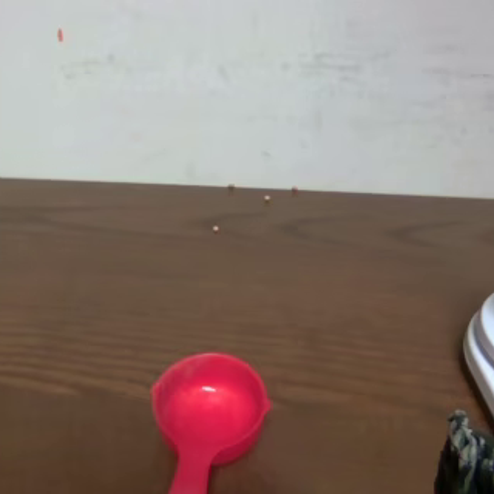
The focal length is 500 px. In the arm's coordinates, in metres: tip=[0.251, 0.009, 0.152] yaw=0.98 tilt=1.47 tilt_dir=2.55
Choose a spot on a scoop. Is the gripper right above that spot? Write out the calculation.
Scoop: pixel (210, 403)
Where the gripper would land: below the image
Offset right in the image ≈ 0.007 m
Offset up in the image ≈ 0.151 m
Image right, in the arm's axes = (cos(yaw), sin(yaw)) = (cos(0.98), sin(0.98)) = (0.557, 0.830)
Image up, in the arm's axes = (-sin(yaw), cos(yaw)) = (-0.830, 0.557)
Move = offset right × image right + offset up × image up = 0.007 × (0.557, 0.830) + 0.151 × (-0.830, 0.557) = (-0.121, 0.090) m
New position = tip + move = (0.251, 0.009) + (-0.121, 0.090) = (0.130, 0.099) m
Distance to move = √((-0.121)² + 0.090²) = 0.151 m
Lined up (within 0.02 m)? 0.151 ≥ 0.02, so no
